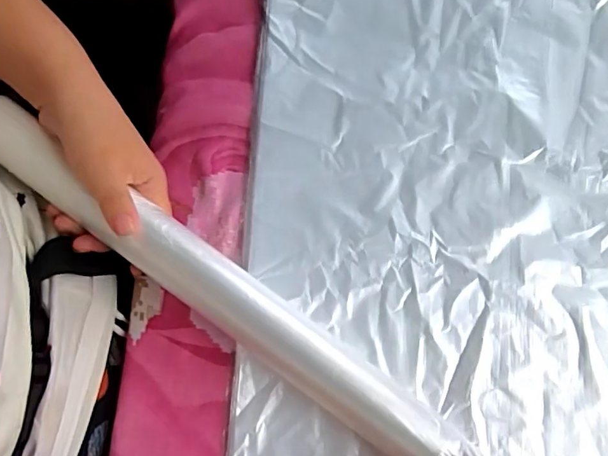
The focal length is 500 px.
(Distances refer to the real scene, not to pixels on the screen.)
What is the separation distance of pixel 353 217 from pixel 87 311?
197mm

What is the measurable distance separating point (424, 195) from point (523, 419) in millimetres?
168

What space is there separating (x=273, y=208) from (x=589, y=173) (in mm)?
232

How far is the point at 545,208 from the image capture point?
14.34 inches

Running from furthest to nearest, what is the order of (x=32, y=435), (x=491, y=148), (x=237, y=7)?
(x=237, y=7)
(x=491, y=148)
(x=32, y=435)

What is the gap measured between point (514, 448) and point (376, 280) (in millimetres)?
143

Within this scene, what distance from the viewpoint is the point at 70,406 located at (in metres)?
0.302

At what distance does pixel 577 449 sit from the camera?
1.040ft

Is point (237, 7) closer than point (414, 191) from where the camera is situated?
No

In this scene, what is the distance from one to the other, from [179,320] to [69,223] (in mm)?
97

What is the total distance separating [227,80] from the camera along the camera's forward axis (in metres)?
0.400

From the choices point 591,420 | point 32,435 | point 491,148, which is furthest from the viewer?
point 491,148

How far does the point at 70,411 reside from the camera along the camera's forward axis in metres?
0.302

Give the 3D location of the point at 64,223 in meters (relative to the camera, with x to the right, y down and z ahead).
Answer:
(-0.158, -0.002, 0.325)

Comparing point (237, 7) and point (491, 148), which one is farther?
point (237, 7)

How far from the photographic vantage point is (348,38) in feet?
1.343

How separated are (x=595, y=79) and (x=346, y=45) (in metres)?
0.192

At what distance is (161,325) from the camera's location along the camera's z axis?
34.3 centimetres

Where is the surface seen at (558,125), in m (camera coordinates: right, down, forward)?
(0.191, -0.075, 0.386)

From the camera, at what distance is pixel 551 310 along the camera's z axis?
343 millimetres

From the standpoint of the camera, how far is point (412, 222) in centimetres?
36.3

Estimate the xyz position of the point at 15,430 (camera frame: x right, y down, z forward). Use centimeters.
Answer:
(-16.3, 11.4, 26.6)

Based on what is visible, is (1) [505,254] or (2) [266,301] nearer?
(2) [266,301]
